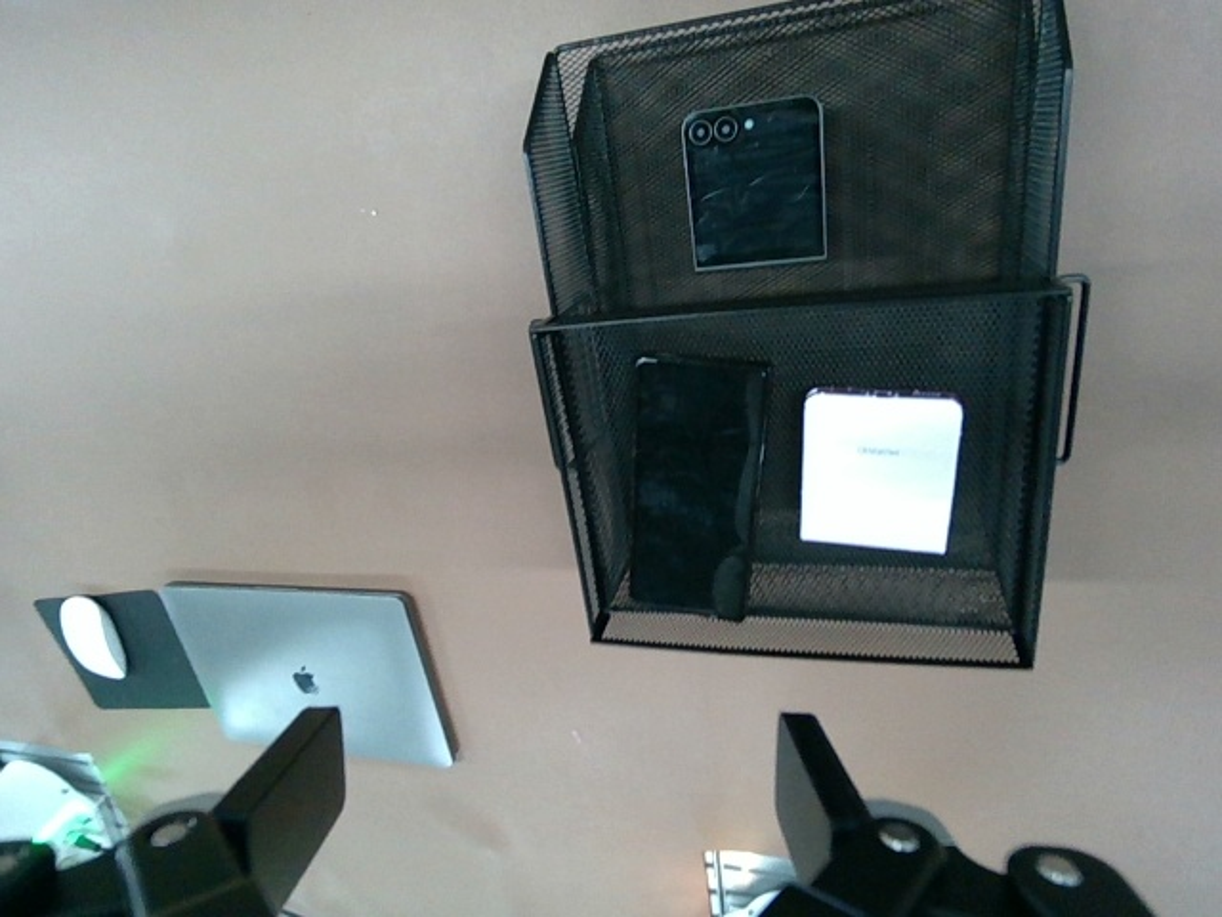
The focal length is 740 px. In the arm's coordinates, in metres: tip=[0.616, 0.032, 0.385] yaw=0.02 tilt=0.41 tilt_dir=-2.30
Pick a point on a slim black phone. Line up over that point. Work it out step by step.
Slim black phone: at (701, 415)
Going straight down, the gripper lands at: (726, 389)
Error right in the picture ≈ -0.013 m
Error up in the picture ≈ -0.016 m
Picture right, in the arm's axes = (cos(yaw), sin(yaw)) = (cos(0.02), sin(0.02)) = (1.000, 0.020)
Picture up, in the arm's axes = (-sin(yaw), cos(yaw)) = (-0.020, 1.000)
Move = error right × picture right + error up × picture up = -0.013 × (1.000, 0.020) + (-0.016) × (-0.020, 1.000) = (-0.013, -0.016) m
New position = tip + move = (0.616, 0.032) + (-0.013, -0.016) = (0.603, 0.016) m
Distance to move = √((-0.013)² + (-0.016)²) = 0.021 m
Lined up to begin with (within 0.02 m)? 0.021 ≥ 0.02, so no
